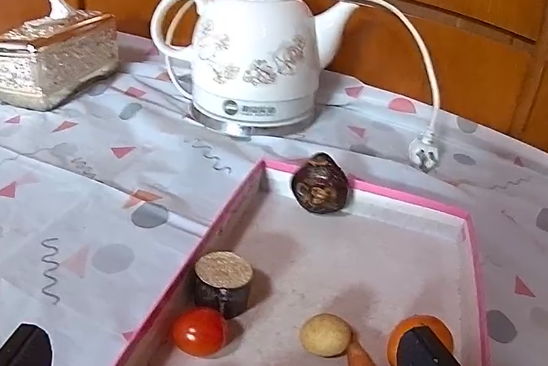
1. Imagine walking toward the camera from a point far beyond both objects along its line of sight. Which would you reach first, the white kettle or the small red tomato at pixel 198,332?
the white kettle
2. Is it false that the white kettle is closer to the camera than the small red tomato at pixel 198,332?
yes
